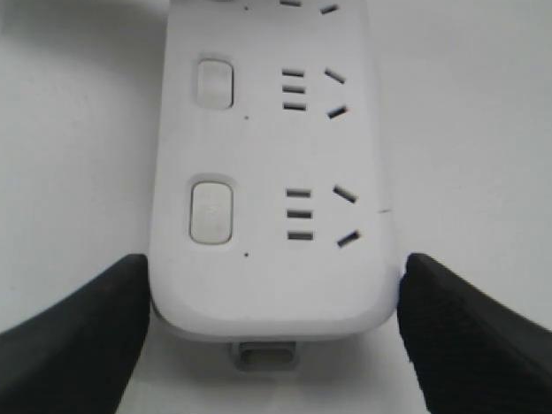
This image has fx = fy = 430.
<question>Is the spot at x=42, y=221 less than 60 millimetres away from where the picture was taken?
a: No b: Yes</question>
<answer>a</answer>
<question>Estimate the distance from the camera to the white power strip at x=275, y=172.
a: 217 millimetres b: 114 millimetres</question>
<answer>b</answer>
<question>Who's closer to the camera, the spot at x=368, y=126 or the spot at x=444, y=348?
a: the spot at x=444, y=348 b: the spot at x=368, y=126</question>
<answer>a</answer>
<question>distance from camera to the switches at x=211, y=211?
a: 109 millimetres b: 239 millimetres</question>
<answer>a</answer>
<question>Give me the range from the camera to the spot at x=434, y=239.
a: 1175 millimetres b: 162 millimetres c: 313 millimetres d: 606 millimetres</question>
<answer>b</answer>
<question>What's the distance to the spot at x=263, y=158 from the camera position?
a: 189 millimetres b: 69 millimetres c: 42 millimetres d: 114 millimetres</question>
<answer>d</answer>
